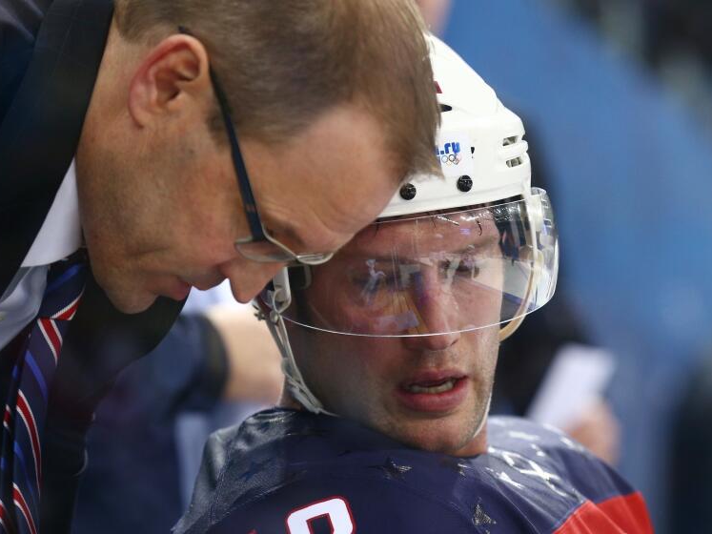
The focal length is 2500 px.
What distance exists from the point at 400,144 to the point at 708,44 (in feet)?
25.8

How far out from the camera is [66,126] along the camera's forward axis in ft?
11.9

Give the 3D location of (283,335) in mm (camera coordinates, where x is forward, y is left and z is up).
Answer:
(4528, 131, -124)

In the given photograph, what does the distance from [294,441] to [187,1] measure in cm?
87

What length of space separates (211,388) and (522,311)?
6.13 ft

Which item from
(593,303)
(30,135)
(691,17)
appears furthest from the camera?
(691,17)

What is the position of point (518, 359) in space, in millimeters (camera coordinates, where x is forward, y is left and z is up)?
(7497, -490, -279)

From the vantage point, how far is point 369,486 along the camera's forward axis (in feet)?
12.5

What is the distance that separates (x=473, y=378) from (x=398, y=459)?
19.7 inches

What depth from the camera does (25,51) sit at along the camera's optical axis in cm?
363

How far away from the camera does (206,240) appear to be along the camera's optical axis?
12.3ft

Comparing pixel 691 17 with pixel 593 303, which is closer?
pixel 593 303

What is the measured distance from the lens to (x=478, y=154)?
427 centimetres

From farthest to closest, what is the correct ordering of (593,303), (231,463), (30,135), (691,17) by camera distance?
(691,17) > (593,303) > (231,463) > (30,135)

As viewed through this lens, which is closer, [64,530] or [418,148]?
[418,148]

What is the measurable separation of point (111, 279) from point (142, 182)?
0.31m

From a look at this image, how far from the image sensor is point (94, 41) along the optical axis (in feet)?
12.2

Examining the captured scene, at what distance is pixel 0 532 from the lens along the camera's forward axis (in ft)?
12.3

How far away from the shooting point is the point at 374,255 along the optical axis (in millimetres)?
4199

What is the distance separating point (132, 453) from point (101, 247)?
87.8 inches

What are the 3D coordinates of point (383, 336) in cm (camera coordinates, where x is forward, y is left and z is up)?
(422, -5, -12)

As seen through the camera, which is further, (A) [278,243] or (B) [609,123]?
(B) [609,123]

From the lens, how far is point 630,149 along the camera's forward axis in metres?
10.0
